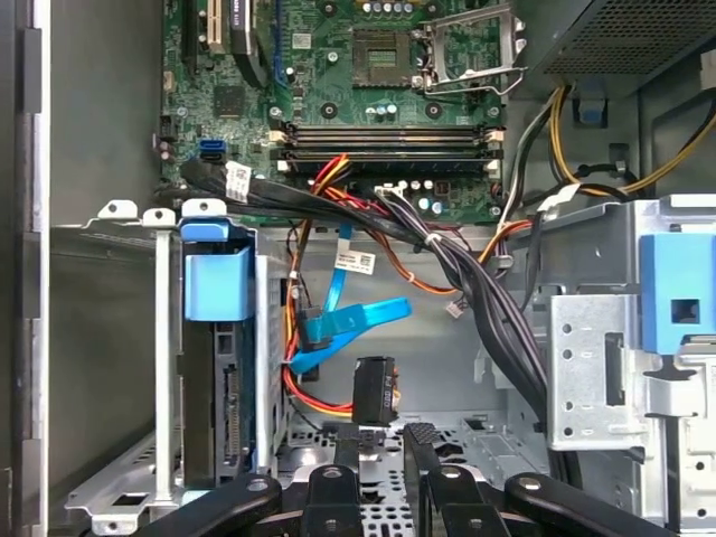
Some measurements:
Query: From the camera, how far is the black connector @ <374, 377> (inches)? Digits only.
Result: 7.7
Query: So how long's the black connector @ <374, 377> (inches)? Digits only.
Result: 1.1
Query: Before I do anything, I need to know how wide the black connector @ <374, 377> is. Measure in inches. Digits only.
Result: 0.7
